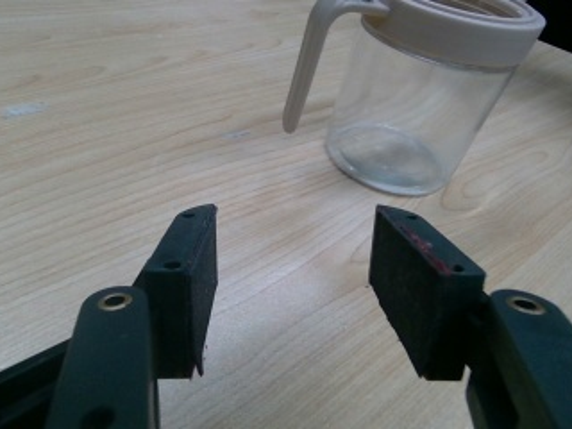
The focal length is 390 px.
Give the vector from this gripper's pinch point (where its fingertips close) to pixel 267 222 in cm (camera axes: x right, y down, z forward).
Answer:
(-1.1, -0.4, 7.5)

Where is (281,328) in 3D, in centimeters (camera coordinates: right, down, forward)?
(-0.2, 4.4, 14.9)

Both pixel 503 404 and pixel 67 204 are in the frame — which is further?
pixel 67 204

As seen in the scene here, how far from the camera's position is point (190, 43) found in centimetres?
32.3

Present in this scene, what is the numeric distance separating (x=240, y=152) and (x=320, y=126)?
0.220 ft

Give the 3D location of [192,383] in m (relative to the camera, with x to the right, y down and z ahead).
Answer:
(-0.032, 0.057, 0.128)

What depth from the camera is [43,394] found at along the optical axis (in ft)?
0.19

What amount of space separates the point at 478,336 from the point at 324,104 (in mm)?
239

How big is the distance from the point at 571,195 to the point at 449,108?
0.13 m

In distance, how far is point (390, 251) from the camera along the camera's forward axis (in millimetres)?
94

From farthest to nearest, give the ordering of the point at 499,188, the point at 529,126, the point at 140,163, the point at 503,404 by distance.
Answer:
the point at 529,126
the point at 499,188
the point at 140,163
the point at 503,404

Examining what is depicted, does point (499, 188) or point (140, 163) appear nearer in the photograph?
point (140, 163)

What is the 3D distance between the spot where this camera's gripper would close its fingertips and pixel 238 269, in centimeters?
5.8

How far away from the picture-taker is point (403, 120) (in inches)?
7.65

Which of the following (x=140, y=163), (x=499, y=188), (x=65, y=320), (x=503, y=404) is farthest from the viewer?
(x=499, y=188)

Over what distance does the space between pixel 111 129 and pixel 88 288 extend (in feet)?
0.36

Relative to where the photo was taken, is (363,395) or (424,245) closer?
(424,245)

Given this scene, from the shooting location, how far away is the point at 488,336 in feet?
0.22

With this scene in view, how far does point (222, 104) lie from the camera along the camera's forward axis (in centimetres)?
26.1

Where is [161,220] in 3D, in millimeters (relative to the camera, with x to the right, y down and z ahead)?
(-58, 3, 176)

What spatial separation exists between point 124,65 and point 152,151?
0.352ft

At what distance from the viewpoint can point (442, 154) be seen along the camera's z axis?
207 millimetres

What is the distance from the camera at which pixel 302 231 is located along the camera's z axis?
18.9cm

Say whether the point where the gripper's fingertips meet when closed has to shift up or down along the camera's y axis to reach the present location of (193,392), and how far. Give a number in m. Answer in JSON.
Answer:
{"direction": "down", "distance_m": 0.051}

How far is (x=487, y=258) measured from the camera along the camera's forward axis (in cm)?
20.0

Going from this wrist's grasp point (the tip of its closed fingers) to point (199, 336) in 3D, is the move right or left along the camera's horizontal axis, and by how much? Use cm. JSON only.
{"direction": "left", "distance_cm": 1.9}

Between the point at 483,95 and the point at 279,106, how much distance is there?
0.429ft
